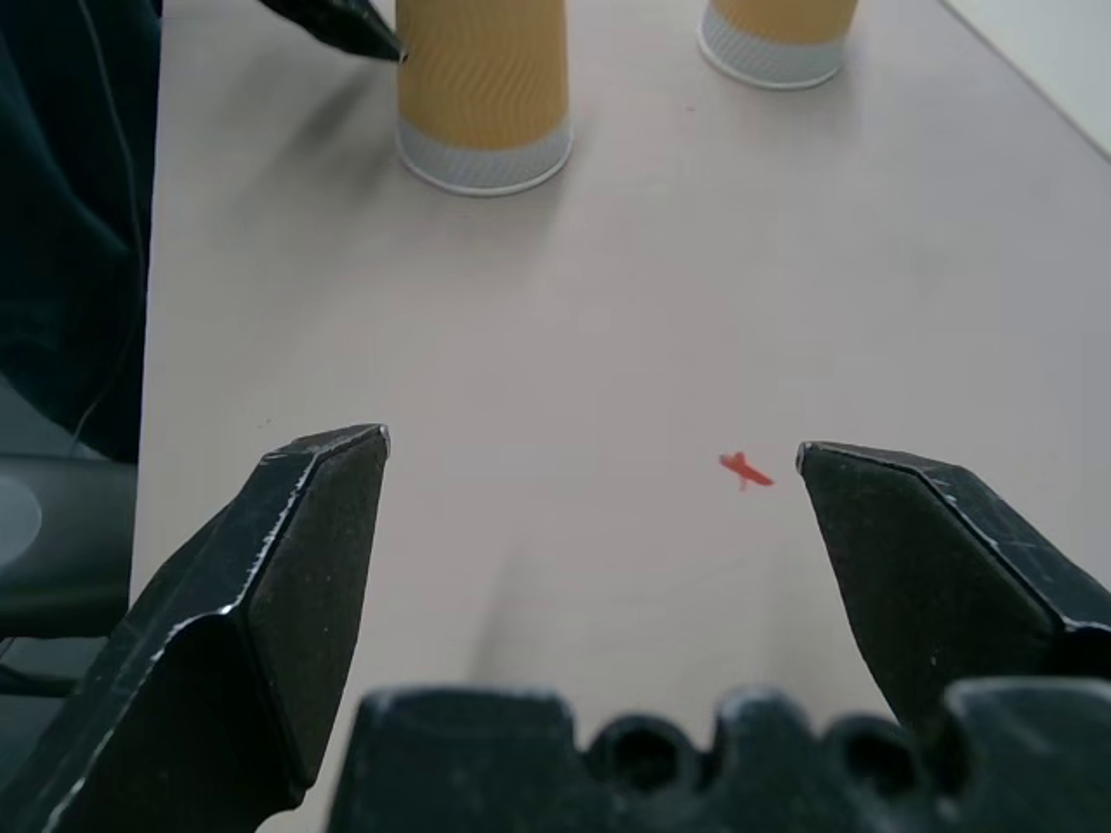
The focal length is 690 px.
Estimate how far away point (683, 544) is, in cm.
19.9
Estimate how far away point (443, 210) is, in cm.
27.5
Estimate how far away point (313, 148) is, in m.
0.292
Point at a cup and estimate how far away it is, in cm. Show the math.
Pixel: (483, 125)
Edges: (399, 98), (567, 96)
Apparent span = sqrt((567 - 399)**2 + (98 - 96)**2) = 168 px
Physical span ~ 6.2 cm
Depth = focal length * physical span / apparent span = 690 * 6.2 / 168 = 25.5 cm
